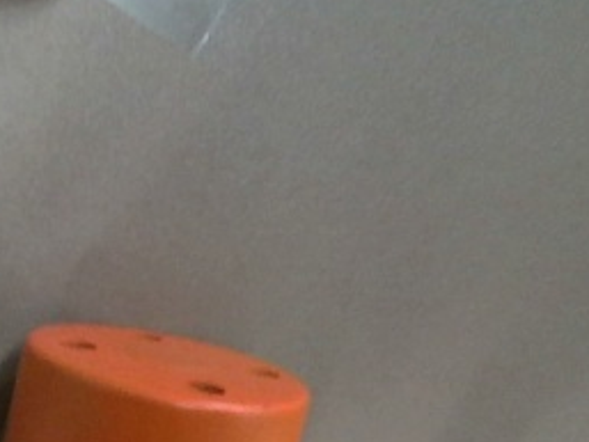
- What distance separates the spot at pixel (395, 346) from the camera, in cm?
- 17 cm or so.
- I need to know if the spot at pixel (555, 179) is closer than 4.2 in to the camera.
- no
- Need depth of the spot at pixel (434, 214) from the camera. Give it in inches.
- Depth: 7 in.
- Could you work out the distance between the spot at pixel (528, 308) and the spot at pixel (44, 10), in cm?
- 11 cm or so.
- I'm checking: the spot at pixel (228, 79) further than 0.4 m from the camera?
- no
